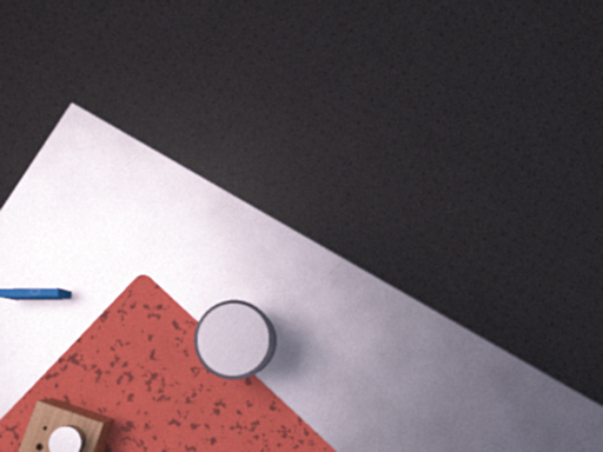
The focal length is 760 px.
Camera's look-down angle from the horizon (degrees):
80
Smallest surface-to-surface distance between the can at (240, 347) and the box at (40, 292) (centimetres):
15
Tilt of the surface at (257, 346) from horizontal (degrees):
0
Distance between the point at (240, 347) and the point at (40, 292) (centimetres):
23
